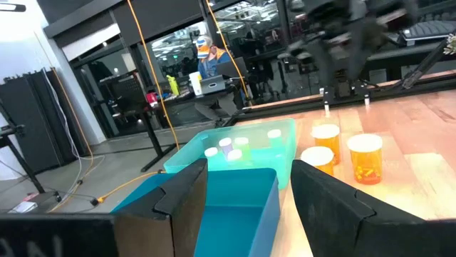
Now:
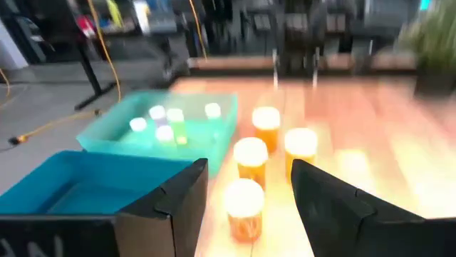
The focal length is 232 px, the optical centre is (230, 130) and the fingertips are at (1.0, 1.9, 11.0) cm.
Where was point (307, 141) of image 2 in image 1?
[374, 143]
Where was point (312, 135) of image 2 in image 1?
[375, 136]
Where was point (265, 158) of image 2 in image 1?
[332, 159]
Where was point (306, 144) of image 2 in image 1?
[373, 145]
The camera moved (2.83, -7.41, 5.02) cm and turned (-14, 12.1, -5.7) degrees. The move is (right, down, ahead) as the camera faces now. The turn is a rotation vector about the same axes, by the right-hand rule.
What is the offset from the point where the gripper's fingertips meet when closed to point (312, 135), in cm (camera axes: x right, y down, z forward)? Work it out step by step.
Same point in image 1: (375, 136)
Lens distortion: small
Corrected for the turn = (375, 136) rotated by (14, -12.1, 5.7) degrees = (317, 92)
Shift in y = 92 - 135 = -43 px
Pixels from centre = 92 - 130 = -38 px
Depth = (focal length * move down - pixels from centre * move ahead) / shift = (232 * (-7.41) - (-38) * 5.02) / (-43) = (-1719.12 - (-190.76)) / (-43) = -1528.36 / (-43) = 35.5 cm
Right of the camera = (x - centre x) * depth / focal length = (312 - 230) * 35.5 / 232 = 12.5 cm
Down from the camera = (y - centre y) * depth / focal length = (135 - 130) * 35.5 / 232 = 0.8 cm
From the fingertips = (right, down, depth) - fingertips = (12.5, 0.8, 35.5) - (1.0, 1.9, 11.0) = (11.5, -1.1, 24.5) cm
Between the fingers? no
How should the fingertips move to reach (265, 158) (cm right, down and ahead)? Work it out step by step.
Same point in image 1: (332, 159)
Lens distortion: small
Corrected for the turn = (332, 159) rotated by (14, -12.1, 5.7) degrees = (277, 109)
Shift in y = 109 - 158 = -49 px
Pixels from centre = 109 - 130 = -21 px
Depth = (focal length * move down - pixels from centre * move ahead) / shift = (232 * (-7.41) - (-21) * 5.02) / (-49) = (-1719.12 - (-105.42)) / (-49) = -1613.7 / (-49) = 32.9 cm
Right of the camera = (x - centre x) * depth / focal length = (265 - 230) * 32.9 / 232 = 5.0 cm
Down from the camera = (y - centre y) * depth / focal length = (158 - 130) * 32.9 / 232 = 4.0 cm
From the fingertips = (right, down, depth) - fingertips = (5.0, 4.0, 32.9) - (1.0, 1.9, 11.0) = (4.0, 2.1, 21.9) cm
Between the fingers? no
